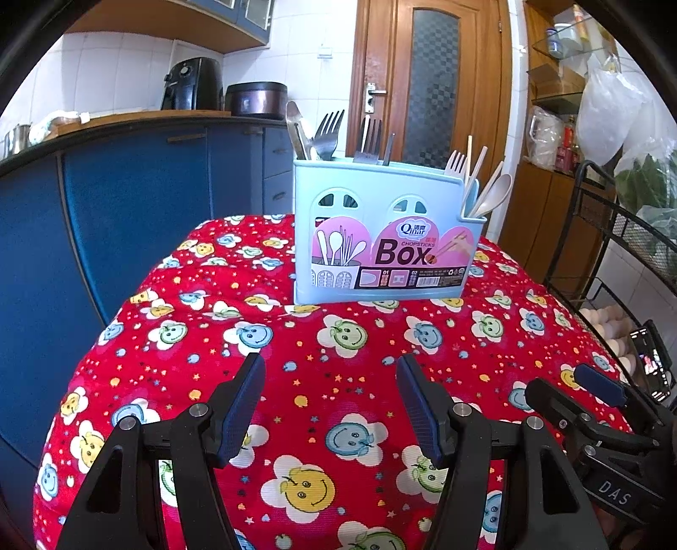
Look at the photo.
* **closer: the spot at (266,129) or the spot at (204,306):** spot at (204,306)
* **depth to the spot at (394,76) (inches):** 38.6
* **depth to the spot at (440,449) (inches):** 2.4
